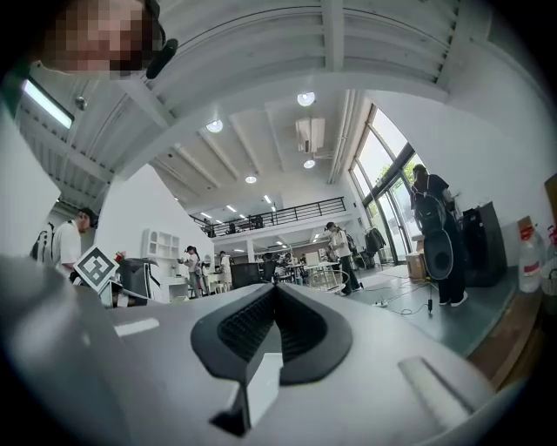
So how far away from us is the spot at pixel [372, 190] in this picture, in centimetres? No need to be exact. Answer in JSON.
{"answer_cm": 389}
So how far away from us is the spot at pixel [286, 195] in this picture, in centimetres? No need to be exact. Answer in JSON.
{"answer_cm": 671}
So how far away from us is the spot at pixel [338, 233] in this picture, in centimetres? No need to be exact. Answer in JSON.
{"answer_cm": 263}
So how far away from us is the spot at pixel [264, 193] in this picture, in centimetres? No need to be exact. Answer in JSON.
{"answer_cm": 700}
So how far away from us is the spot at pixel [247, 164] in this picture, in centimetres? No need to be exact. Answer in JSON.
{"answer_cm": 629}
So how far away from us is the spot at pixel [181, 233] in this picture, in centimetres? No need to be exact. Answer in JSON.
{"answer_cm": 341}
